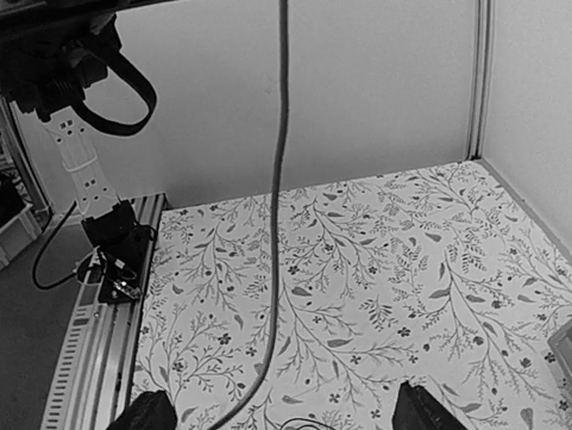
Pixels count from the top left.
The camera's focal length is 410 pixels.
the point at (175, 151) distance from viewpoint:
83.1 cm
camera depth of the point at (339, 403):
45.4 cm
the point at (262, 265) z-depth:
66.8 cm
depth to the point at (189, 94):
76.1 cm
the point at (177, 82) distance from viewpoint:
74.4 cm
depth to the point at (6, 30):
8.9 cm
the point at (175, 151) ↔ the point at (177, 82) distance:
15.4 cm
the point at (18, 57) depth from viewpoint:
15.7 cm
